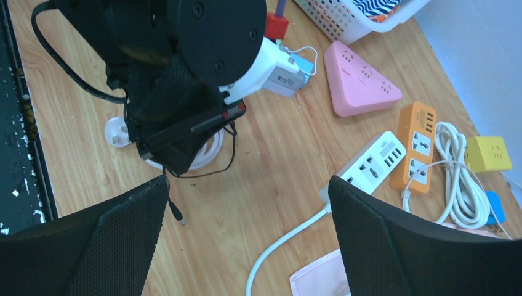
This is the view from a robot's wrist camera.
- Starting a slow downward pan at the top of the picture, which would a viewer see before the other: the white power strip located at x=367, y=169 or the socket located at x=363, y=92?
- the socket
- If the image is covered over from the top downward, is the socket hidden before the white power strip located at x=367, y=169?
- yes
- Turned upside down, would this picture show the socket on the gripper's left?
- yes
